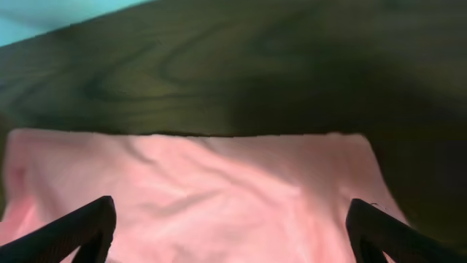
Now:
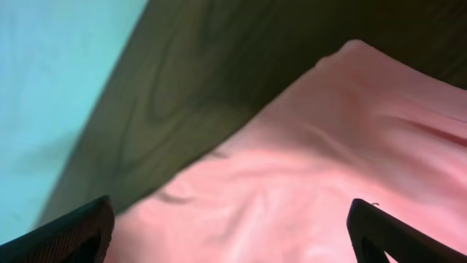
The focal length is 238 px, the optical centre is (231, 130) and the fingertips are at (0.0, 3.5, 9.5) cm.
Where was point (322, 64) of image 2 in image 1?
[333, 136]
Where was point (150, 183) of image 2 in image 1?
[113, 123]
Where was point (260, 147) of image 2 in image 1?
[249, 163]
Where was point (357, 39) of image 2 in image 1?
[367, 138]
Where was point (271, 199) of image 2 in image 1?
[229, 205]
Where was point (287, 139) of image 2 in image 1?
[277, 171]
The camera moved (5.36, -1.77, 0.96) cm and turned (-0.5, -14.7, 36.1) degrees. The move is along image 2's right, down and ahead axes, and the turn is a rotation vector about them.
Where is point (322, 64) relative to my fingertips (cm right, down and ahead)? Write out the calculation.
Same point in image 1: (333, 136)
Lens distortion: small
With the camera's turn undone = (333, 136) rotated by (0.5, 14.7, -36.1) degrees = (391, 43)
Parallax in x = 391 - 322 = 69 px
Pixels from centre = 391 - 231 = 160 px
Depth = (focal length * move right - pixels from centre * move ahead) / parallax = (238 * 5.36 - 160 * 0.96) / 69 = (1275.68 - 153.6) / 69 = 1122.08 / 69 = 16.3 cm
Right of the camera = (x - centre x) * depth / focal length = (322 - 231) * 16.3 / 238 = 6.2 cm
Down from the camera = (y - centre y) * depth / focal length = (64 - 130) * 16.3 / 238 = -4.5 cm
Offset = (right, down, depth) - fingertips = (6.2, -4.5, 16.3) - (0.0, 3.5, 9.5) = (6.2, -8.0, 6.8) cm
If I closed now, would that point be between the fingertips? no
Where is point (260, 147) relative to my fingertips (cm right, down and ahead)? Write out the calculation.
Same point in image 1: (249, 163)
Lens distortion: small
With the camera's turn undone = (249, 163) rotated by (0.5, 14.7, -36.1) degrees = (326, 126)
Parallax in x = 326 - 260 = 66 px
Pixels from centre = 326 - 231 = 95 px
Depth = (focal length * move right - pixels from centre * move ahead) / parallax = (238 * 5.36 - 95 * 0.96) / 66 = (1275.68 - 91.2) / 66 = 1184.48 / 66 = 17.9 cm
Right of the camera = (x - centre x) * depth / focal length = (260 - 231) * 17.9 / 238 = 2.2 cm
Down from the camera = (y - centre y) * depth / focal length = (147 - 130) * 17.9 / 238 = 1.3 cm
Offset = (right, down, depth) - fingertips = (2.2, 1.3, 17.9) - (0.0, 3.5, 9.5) = (2.2, -2.2, 8.4) cm
If I closed now, would that point be between the fingertips? no
